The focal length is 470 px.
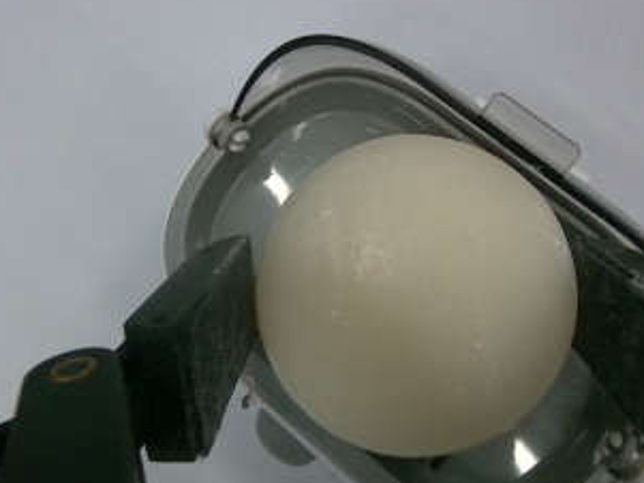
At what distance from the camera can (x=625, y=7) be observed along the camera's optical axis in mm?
150

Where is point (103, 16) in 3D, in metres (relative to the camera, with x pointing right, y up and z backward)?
(-0.091, 0.095, -0.206)

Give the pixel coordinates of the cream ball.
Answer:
[414,295]

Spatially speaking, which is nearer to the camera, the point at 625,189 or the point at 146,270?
the point at 625,189

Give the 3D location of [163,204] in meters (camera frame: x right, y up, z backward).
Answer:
(-0.059, 0.014, -0.183)

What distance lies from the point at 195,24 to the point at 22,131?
3.31 inches

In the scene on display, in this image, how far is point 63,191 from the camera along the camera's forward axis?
7.75 inches

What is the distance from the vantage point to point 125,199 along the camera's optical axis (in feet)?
0.62

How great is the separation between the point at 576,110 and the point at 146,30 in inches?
6.74

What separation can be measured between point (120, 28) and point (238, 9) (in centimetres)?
5.1

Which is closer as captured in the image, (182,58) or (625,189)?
(625,189)

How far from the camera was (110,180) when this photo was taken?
7.53 inches

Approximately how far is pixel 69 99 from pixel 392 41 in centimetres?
13.3

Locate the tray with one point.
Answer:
[202, 187]

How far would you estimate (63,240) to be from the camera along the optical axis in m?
0.20

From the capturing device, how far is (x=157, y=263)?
181mm

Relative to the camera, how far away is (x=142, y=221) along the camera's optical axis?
0.18 m

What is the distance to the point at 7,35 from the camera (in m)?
0.21
